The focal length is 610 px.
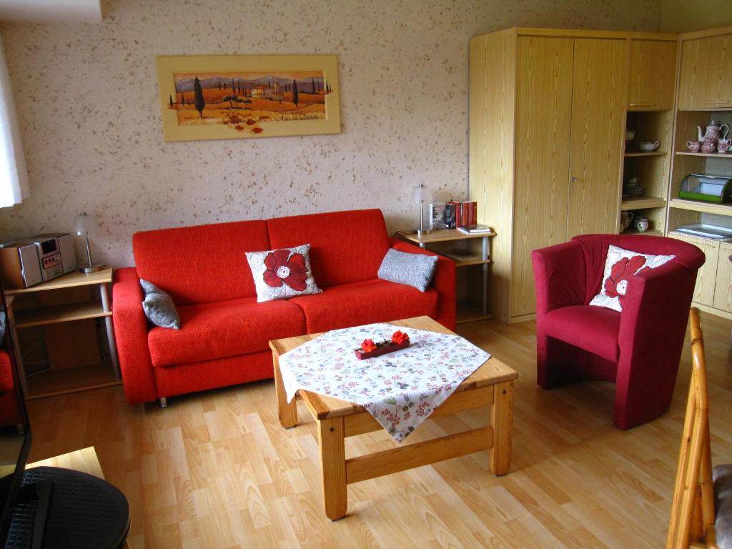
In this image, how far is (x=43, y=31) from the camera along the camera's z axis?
3.45 m

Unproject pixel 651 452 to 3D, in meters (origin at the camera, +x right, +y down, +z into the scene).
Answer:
(1.23, 0.76, 2.64)

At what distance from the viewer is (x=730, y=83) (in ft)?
13.5

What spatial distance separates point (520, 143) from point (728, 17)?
1.84m

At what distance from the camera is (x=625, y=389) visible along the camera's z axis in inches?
109

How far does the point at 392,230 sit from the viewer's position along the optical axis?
4.48 meters

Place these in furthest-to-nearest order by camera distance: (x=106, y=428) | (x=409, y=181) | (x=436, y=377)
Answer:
(x=409, y=181), (x=106, y=428), (x=436, y=377)

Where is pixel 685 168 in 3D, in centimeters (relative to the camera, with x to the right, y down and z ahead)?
(242, -80, 466)

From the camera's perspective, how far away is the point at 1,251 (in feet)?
10.3

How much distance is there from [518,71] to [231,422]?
2.76 meters

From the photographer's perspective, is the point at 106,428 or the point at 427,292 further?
the point at 427,292

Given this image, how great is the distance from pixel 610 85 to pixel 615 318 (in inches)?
79.4

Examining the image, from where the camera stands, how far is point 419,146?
440 cm

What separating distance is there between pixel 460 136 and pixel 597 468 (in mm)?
2690

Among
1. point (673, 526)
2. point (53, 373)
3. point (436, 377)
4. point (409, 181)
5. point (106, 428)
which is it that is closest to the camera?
point (673, 526)

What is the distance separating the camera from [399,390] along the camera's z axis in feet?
7.34

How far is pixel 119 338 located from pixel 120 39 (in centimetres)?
179

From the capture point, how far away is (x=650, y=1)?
4844 millimetres

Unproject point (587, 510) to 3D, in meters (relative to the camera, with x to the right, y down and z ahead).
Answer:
(0.82, 0.87, 2.27)

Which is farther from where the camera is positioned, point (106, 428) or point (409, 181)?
point (409, 181)

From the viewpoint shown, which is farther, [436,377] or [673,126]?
[673,126]

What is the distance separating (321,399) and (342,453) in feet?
0.69

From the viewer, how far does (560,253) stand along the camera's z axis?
318 centimetres
